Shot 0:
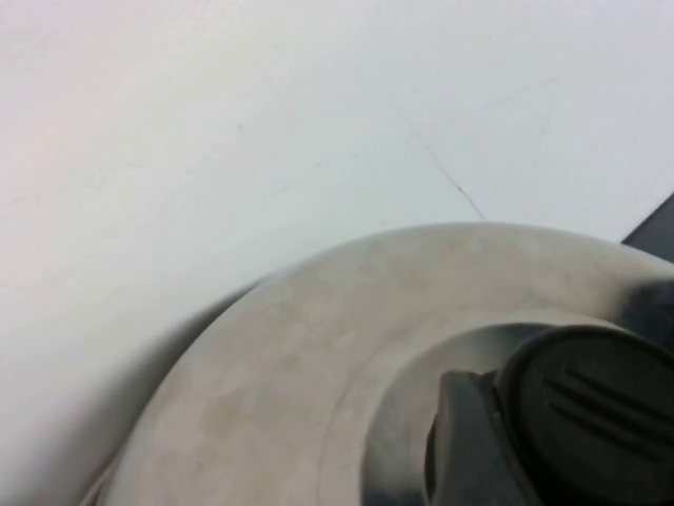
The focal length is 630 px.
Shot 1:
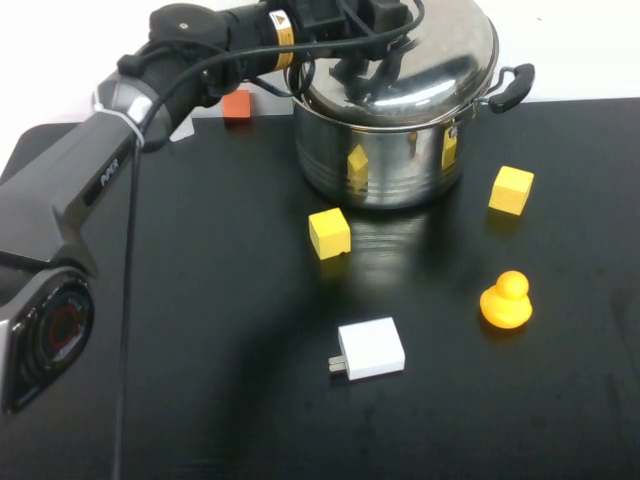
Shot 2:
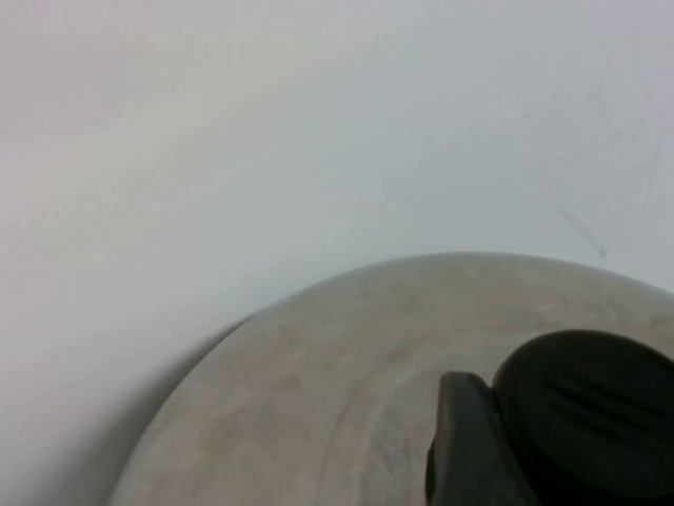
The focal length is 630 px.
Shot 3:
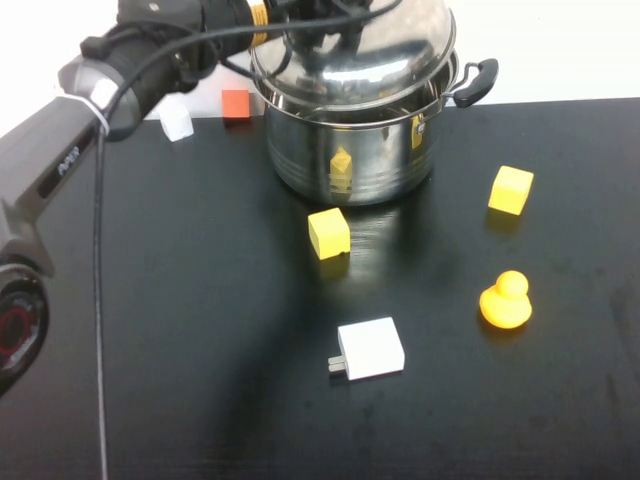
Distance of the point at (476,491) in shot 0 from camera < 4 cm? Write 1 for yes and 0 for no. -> 0
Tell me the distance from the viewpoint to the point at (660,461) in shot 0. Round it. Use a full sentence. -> The range from the camera to the point at (660,461) in shot 0 is 10 cm.
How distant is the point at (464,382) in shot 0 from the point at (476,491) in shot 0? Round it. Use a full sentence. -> The 3D distance between the point at (476,491) in shot 0 and the point at (464,382) in shot 0 comes to 3 cm.
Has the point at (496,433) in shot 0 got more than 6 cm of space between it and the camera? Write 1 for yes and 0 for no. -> 1
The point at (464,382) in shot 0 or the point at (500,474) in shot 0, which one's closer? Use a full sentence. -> Measured from the camera, the closer of the point at (500,474) in shot 0 and the point at (464,382) in shot 0 is the point at (500,474) in shot 0.
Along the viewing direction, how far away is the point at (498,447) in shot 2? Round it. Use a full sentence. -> The camera sees the point at (498,447) in shot 2 at a depth of 8 cm.
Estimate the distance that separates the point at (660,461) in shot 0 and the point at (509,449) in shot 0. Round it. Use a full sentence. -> The straight-line distance between the point at (660,461) in shot 0 and the point at (509,449) in shot 0 is 3 cm.
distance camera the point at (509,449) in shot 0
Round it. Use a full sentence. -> The point at (509,449) in shot 0 sits 9 cm from the camera.
